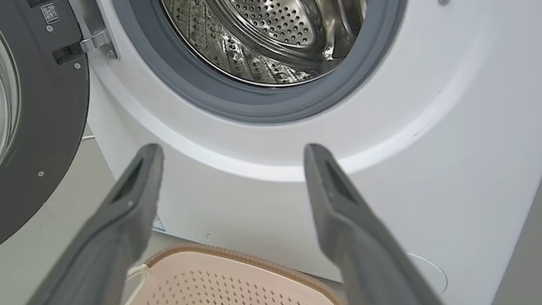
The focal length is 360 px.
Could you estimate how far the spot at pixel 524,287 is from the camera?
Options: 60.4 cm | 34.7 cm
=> 60.4 cm
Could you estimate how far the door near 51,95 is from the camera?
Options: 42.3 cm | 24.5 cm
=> 42.3 cm
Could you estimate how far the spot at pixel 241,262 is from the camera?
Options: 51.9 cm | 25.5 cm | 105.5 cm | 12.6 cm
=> 51.9 cm
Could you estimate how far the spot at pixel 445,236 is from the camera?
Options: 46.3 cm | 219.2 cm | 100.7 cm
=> 46.3 cm
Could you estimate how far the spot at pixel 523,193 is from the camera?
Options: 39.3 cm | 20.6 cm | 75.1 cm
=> 39.3 cm
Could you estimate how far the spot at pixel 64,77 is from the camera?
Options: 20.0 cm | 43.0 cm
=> 43.0 cm
